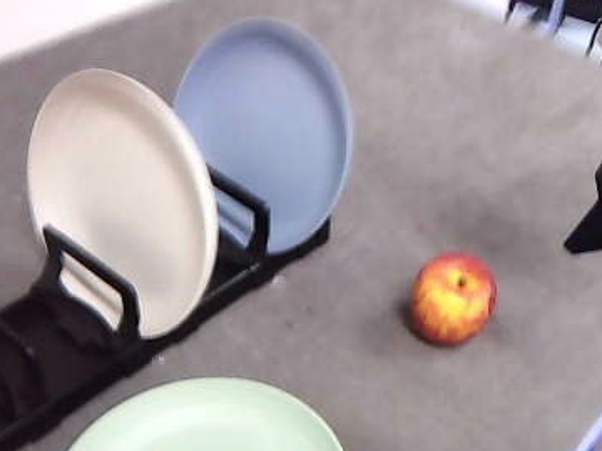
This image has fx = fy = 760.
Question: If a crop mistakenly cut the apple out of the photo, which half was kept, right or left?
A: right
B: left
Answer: B

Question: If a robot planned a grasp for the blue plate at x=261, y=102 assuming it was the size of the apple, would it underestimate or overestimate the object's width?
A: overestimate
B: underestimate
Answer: B

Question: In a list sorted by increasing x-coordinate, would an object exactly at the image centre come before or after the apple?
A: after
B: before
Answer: B

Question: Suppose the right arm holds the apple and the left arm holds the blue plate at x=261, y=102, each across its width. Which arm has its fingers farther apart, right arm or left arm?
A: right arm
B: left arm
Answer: B

